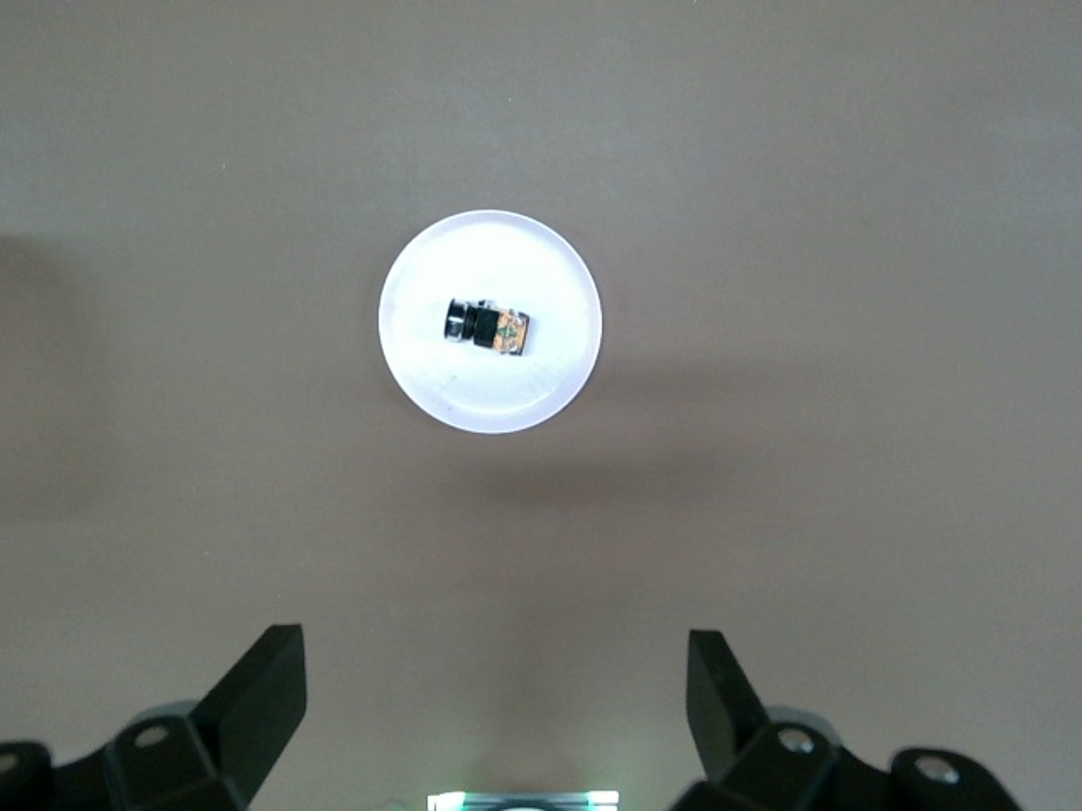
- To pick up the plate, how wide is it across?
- approx. 185 millimetres
